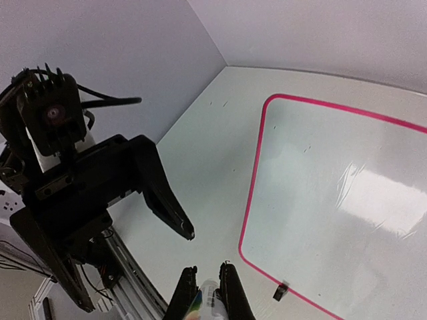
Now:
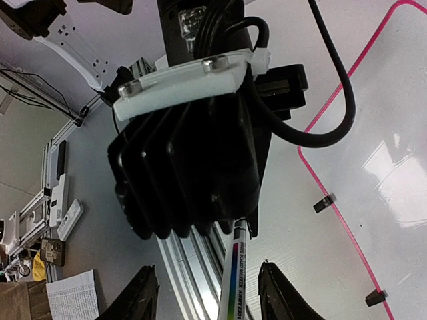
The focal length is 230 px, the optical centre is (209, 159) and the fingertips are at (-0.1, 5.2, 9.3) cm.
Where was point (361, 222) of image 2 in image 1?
[319, 292]
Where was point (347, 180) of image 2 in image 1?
[294, 264]
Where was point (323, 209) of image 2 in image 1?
[281, 296]
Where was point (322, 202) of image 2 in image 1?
[278, 290]
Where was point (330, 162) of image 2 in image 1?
[273, 255]
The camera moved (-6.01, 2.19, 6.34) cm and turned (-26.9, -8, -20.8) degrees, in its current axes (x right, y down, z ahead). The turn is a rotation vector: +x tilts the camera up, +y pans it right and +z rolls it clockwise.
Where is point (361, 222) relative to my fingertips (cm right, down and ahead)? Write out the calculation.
Same point in image 1: (319, 292)
Lens distortion: too large to triangulate
Depth by eye ≈ 25.5 cm
Right of the camera ≈ 20.5 cm
Down from the camera ≈ 8.5 cm
From the fingertips = (right, down, depth) − fingertips = (20.5, 8.5, 25.5) − (-0.1, 5.2, 9.3) = (20.6, 3.3, 16.2) cm
Is that point where the fingertips would close? no
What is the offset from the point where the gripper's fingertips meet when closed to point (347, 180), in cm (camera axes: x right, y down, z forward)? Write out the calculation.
Same point in image 1: (294, 264)
Lens distortion: too large to triangulate
Depth by eye ≈ 27.2 cm
Right of the camera ≈ 18.8 cm
Down from the camera ≈ 2.9 cm
From the fingertips = (right, down, depth) − fingertips = (18.8, 2.9, 27.2) − (-0.1, 5.2, 9.3) = (18.9, -2.3, 17.9) cm
Is that point where the fingertips would close? no
